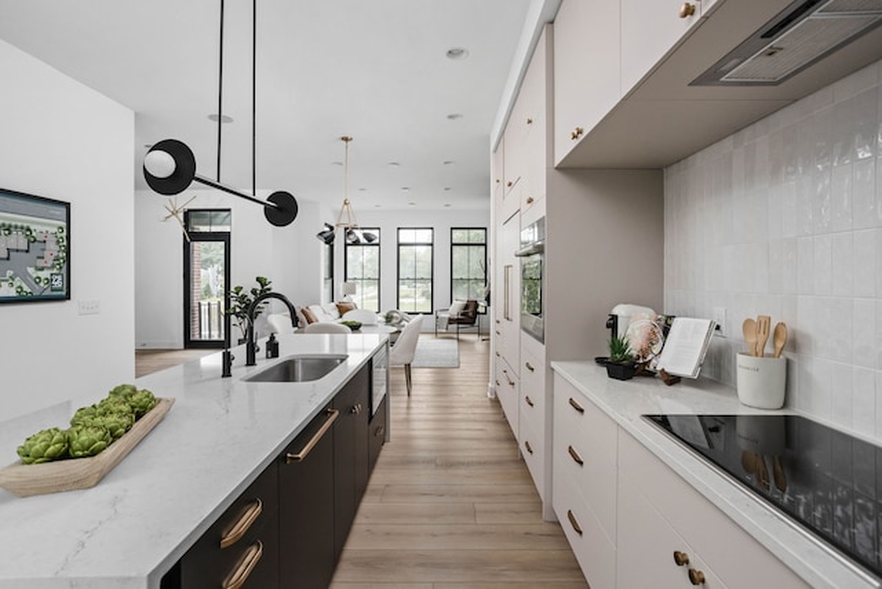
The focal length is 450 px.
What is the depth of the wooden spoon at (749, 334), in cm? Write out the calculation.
Edges: (749, 317), (749, 354)
Physical size across the line of sight ~ 12.1 cm
Size in pixels = 354 - 317 = 37 px
Distance from the camera = focal length * physical size / size in pixels = 450 * 12.1 / 37 = 147.2 cm
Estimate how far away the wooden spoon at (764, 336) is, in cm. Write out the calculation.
Edges: (763, 315), (762, 356)
Physical size across the line of sight ~ 13.2 cm
Size in pixels = sqrt((763 - 762)**2 + (356 - 315)**2) = 41 px
Distance from the camera = focal length * physical size / size in pixels = 450 * 13.2 / 41 = 144.9 cm
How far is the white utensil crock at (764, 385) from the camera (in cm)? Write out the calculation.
Edges: (764, 356), (764, 409)
Physical size across the line of sight ~ 16.7 cm
Size in pixels = 409 - 356 = 53 px
Distance from the camera = focal length * physical size / size in pixels = 450 * 16.7 / 53 = 141.8 cm
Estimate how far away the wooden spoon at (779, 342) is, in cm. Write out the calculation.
Edges: (780, 321), (780, 357)
Physical size across the line of sight ~ 11.1 cm
Size in pixels = 357 - 321 = 36 px
Distance from the camera = focal length * physical size / size in pixels = 450 * 11.1 / 36 = 138.8 cm
